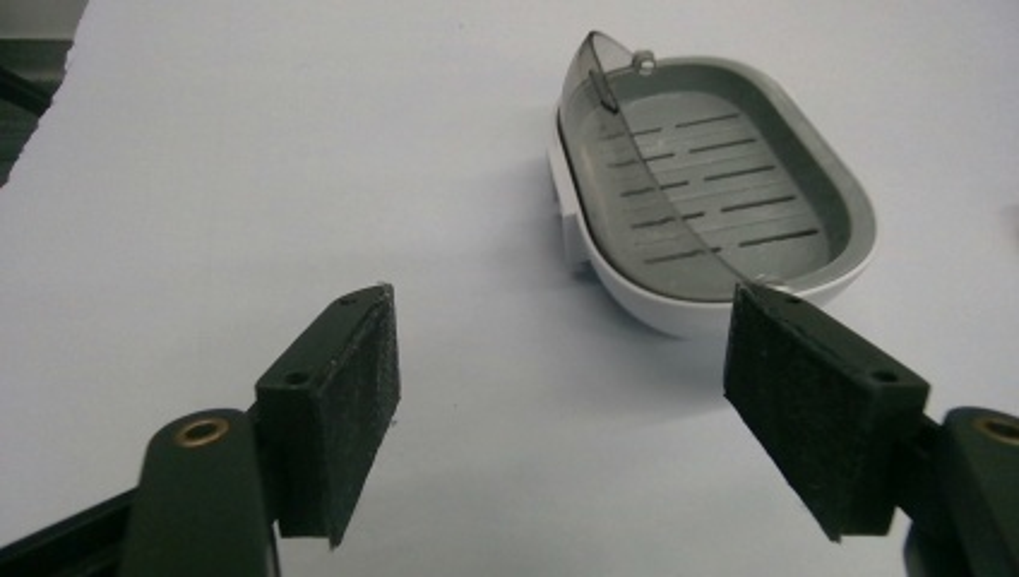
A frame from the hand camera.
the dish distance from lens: 18.4 cm
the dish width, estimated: 10.3 cm
